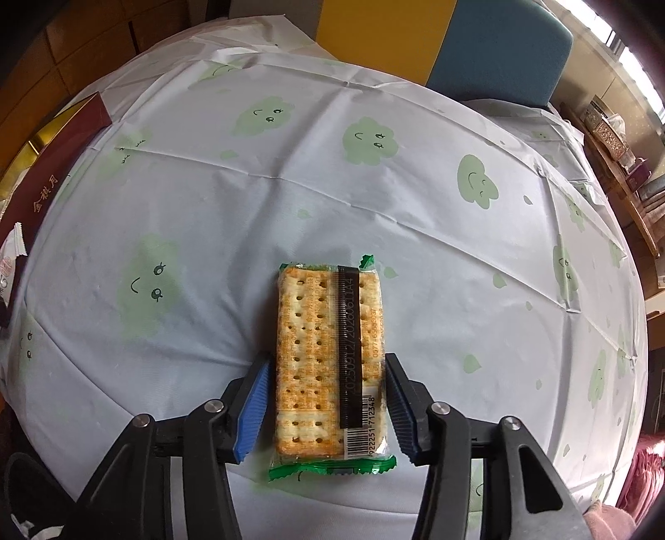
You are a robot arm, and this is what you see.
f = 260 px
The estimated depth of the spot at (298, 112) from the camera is 0.18 m.
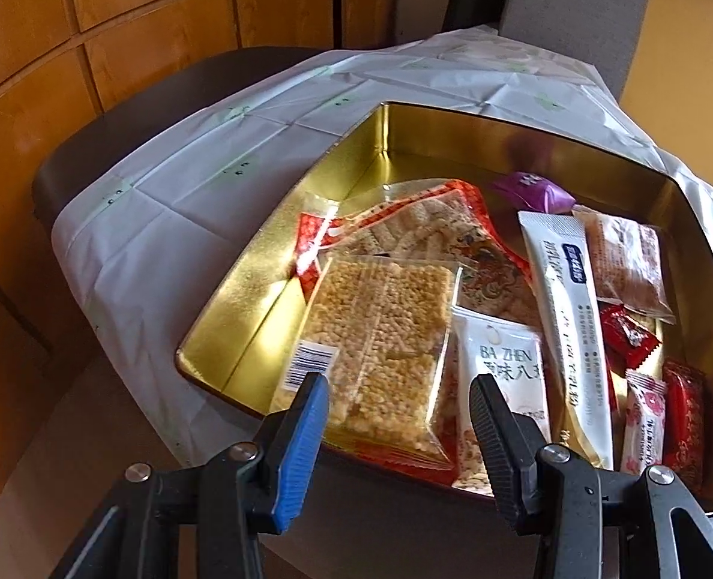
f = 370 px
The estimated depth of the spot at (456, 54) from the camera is 0.55 m.
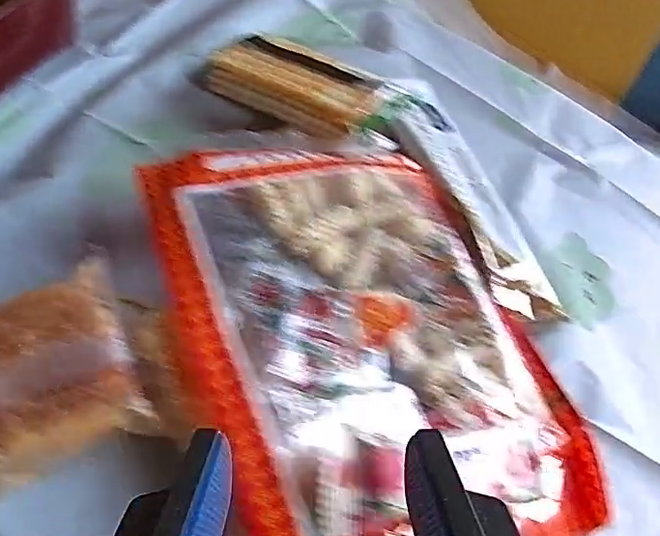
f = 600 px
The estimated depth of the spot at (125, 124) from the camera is 0.27 m.
